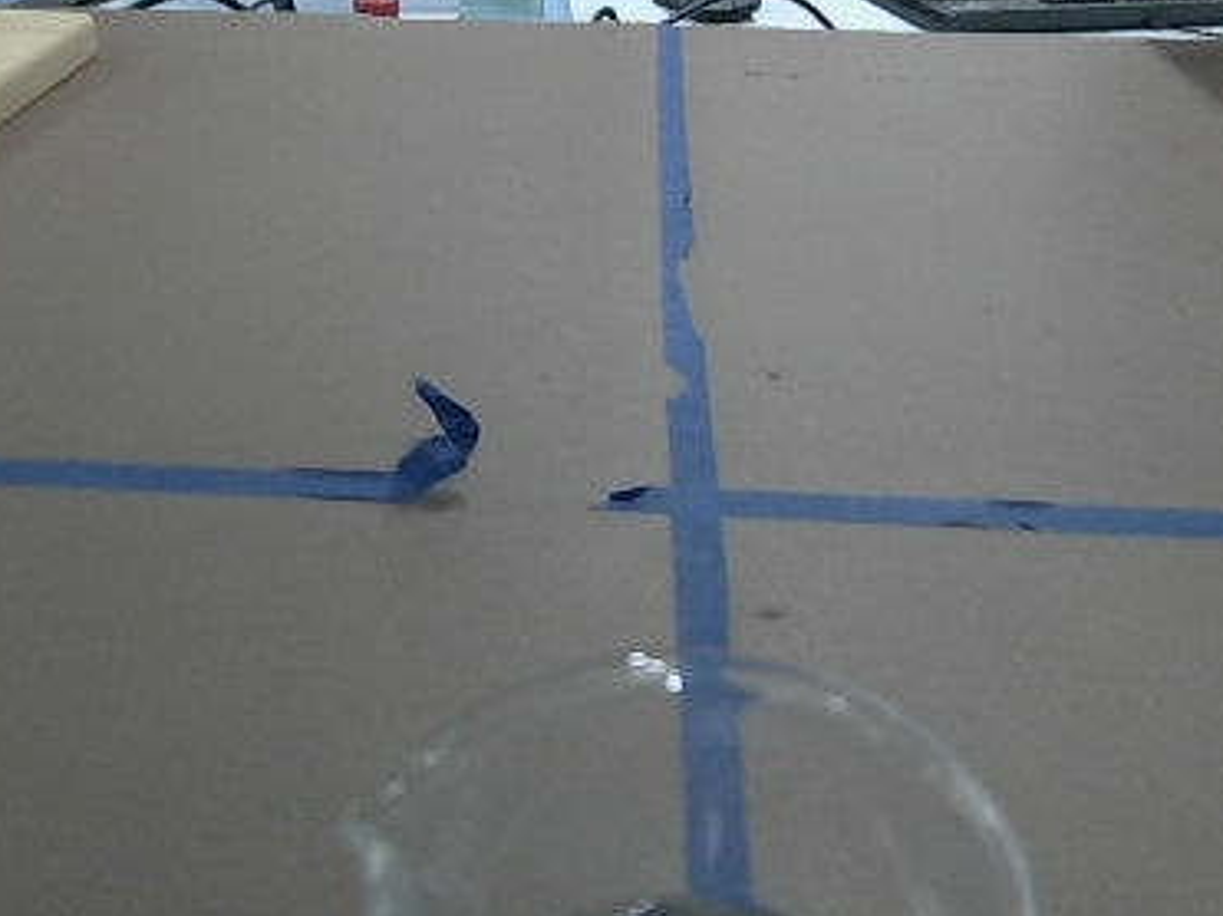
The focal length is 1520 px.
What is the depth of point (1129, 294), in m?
0.415
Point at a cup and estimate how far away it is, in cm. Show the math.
Location: (700, 841)
Endpoints: (351, 841), (1016, 841)
Span in the image = 1016 - 351 = 665 px
Physical span ≈ 9.6 cm
Distance from the camera = focal length * physical span / span in the image = 1520 * 9.6 / 665 = 21.9 cm
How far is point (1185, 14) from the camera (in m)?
1.126
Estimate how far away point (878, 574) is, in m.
0.290
